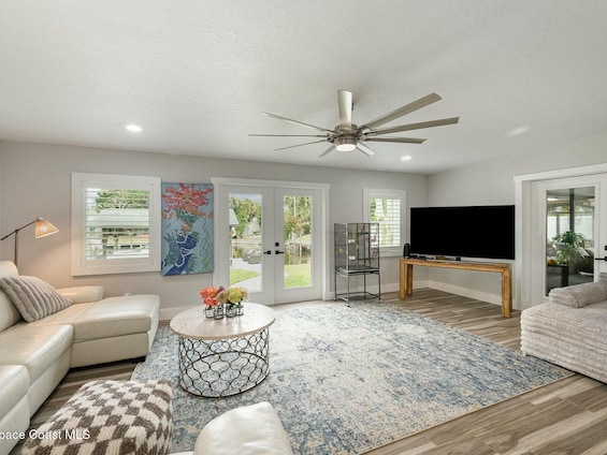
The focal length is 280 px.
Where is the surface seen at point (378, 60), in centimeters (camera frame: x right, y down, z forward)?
(49, -110, 188)

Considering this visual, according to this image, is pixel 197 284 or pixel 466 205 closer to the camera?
pixel 197 284

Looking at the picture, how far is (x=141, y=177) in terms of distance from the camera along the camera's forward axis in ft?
12.7

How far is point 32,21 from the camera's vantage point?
1.43 metres

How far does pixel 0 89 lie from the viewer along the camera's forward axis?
2.11 meters

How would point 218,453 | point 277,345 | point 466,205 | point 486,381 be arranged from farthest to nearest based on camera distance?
point 466,205 → point 277,345 → point 486,381 → point 218,453

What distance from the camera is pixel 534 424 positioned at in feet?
6.60

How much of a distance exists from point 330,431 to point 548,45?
2.81 m

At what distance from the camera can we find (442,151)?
14.0 feet

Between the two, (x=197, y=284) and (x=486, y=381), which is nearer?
(x=486, y=381)

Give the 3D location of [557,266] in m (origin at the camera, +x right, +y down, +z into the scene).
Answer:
(3.66, 0.57, 4.24)

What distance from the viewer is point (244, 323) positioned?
2445 millimetres

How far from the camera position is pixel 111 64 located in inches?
72.2

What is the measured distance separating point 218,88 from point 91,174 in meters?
2.64

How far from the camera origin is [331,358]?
2.89m

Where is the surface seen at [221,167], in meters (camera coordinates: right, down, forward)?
(-1.31, -0.94, 4.38)

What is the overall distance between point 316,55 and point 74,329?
3.08m

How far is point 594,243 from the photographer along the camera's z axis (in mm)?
3812

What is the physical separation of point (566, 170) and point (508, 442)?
3753mm

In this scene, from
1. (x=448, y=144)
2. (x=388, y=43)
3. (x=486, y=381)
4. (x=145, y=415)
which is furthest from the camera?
(x=448, y=144)

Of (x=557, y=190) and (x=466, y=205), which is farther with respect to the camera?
(x=466, y=205)

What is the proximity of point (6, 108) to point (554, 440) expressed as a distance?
500 cm

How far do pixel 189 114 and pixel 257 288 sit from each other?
9.58 ft
